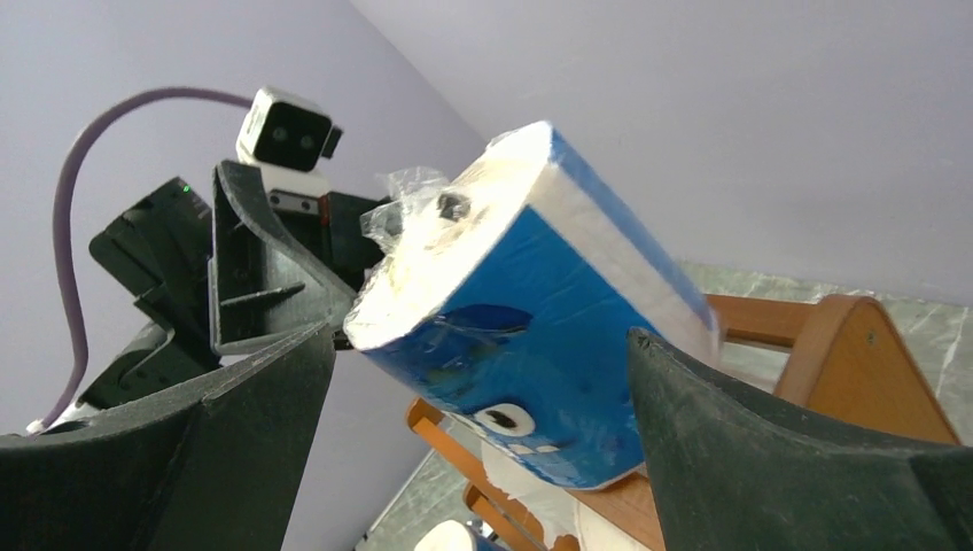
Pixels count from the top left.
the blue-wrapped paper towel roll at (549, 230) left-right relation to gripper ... right
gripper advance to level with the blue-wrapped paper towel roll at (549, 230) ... 0.4 inches
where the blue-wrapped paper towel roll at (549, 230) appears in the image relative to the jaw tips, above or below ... above
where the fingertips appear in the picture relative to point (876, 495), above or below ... above
